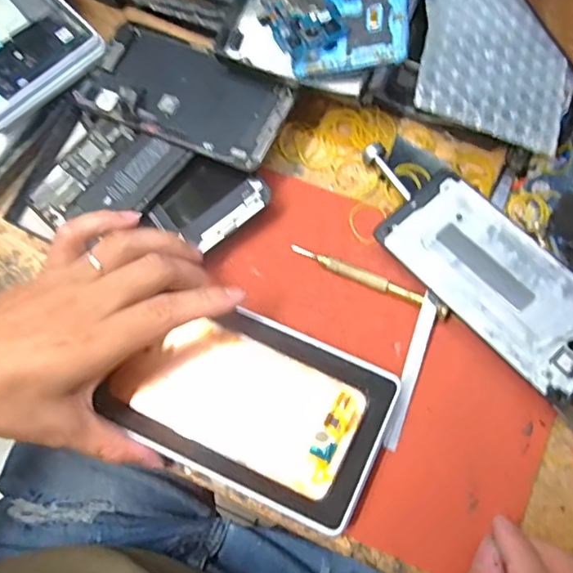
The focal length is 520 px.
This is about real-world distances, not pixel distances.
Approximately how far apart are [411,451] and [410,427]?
15 millimetres

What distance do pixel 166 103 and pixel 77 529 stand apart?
35.5 centimetres

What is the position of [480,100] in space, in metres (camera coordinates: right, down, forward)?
(0.112, -0.106, 0.296)

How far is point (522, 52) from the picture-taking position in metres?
0.31

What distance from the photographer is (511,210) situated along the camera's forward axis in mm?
346

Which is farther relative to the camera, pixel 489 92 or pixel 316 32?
pixel 316 32

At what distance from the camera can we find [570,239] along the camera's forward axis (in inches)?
12.93

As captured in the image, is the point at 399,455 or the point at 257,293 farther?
the point at 257,293

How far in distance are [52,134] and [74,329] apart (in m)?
0.18

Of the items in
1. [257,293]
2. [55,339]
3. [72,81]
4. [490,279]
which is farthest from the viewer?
[72,81]

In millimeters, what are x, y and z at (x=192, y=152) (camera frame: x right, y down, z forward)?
(-62, -89, 359)

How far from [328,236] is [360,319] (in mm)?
61

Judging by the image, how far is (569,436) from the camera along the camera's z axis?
1.023 ft

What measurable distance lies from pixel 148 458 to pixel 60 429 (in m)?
0.06

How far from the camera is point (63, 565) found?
40.4cm

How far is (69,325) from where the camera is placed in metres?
0.29

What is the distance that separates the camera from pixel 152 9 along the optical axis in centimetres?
39.7

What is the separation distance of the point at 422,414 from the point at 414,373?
26 mm

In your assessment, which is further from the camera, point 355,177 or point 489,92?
point 355,177

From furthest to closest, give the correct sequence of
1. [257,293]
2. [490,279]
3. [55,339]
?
[257,293]
[490,279]
[55,339]

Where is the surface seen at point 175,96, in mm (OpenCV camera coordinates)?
(-76, -131, 373)

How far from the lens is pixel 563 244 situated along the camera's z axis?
1.074ft

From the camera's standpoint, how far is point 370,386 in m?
0.32
